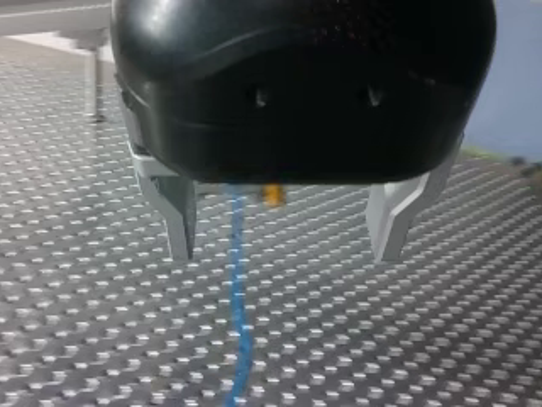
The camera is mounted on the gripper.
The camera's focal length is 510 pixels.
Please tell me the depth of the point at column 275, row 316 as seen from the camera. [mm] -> 385 mm
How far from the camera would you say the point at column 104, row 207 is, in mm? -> 443 mm
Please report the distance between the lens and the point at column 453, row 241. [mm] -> 520 mm
